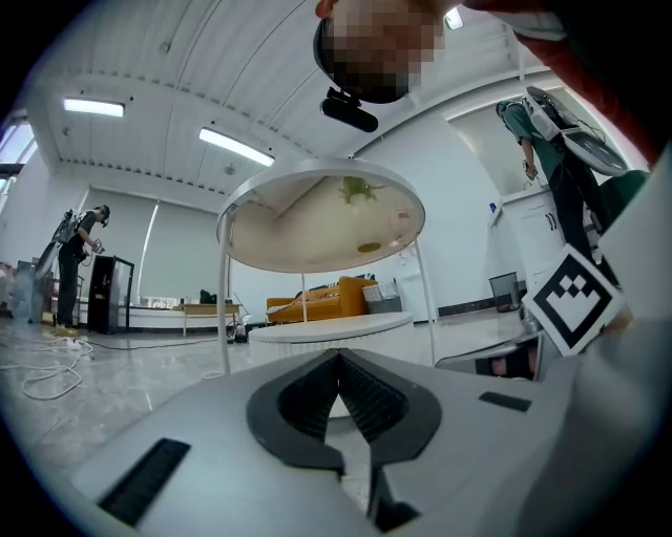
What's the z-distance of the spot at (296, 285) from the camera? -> 3043 millimetres.
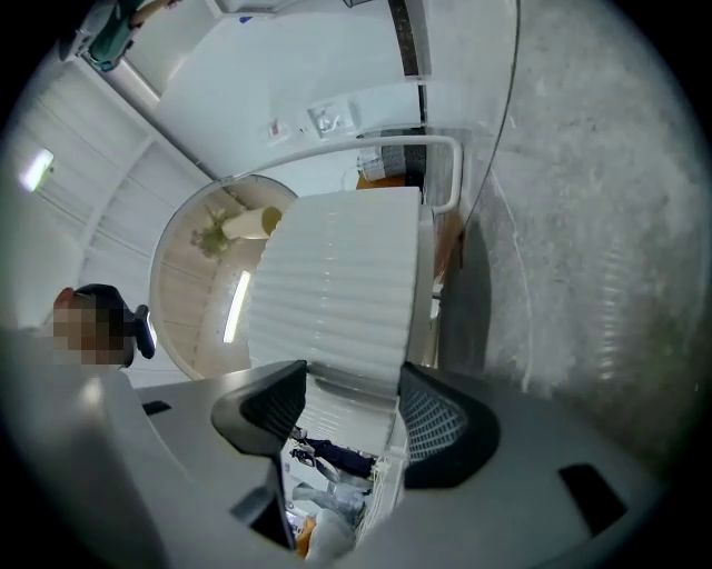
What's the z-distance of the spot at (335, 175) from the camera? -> 1714 millimetres.
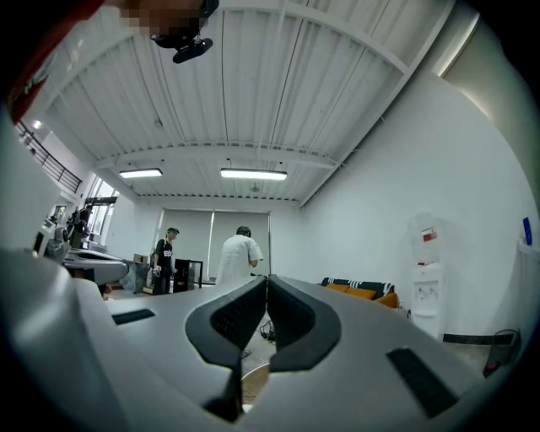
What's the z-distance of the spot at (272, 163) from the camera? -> 2399 millimetres.
